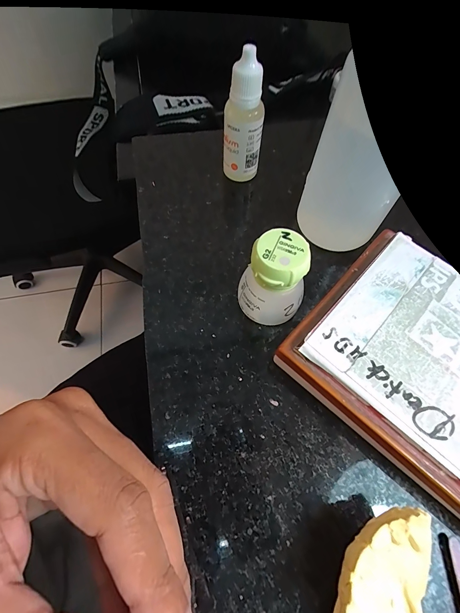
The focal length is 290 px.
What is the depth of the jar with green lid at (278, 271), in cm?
13.9
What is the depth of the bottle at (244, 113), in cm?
17.4
